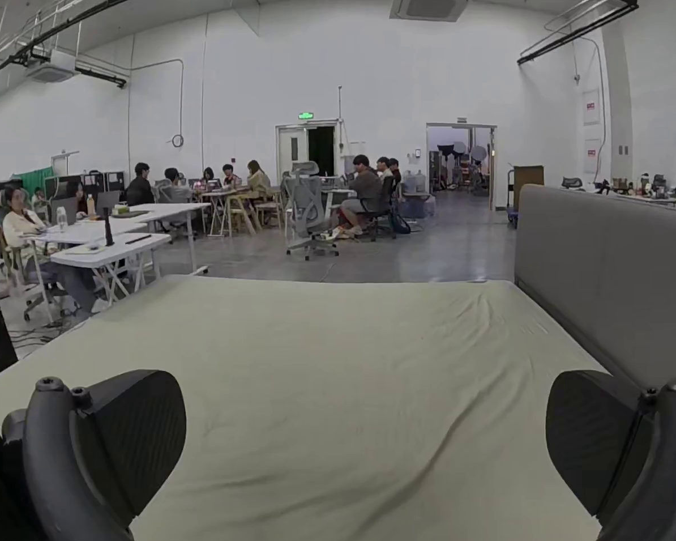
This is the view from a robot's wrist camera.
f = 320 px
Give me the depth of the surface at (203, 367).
About 96.2 centimeters.
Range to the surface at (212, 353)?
About 104.5 centimeters.
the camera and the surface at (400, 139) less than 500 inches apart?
Yes.
